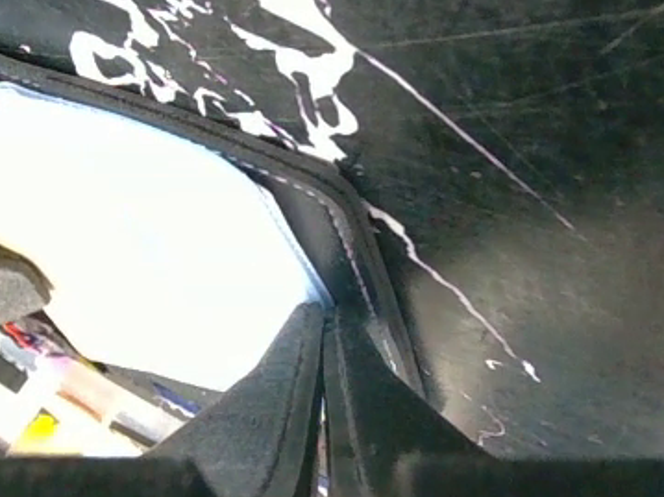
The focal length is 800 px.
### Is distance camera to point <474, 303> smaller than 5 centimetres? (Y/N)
N

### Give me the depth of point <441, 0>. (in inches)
approx. 2.8 inches

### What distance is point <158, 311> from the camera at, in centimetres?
approx. 17.7 centimetres

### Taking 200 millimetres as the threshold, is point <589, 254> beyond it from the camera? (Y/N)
N

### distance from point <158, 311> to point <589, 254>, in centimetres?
approx. 10.9 centimetres

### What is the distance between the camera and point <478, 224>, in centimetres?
approx. 10.1 centimetres

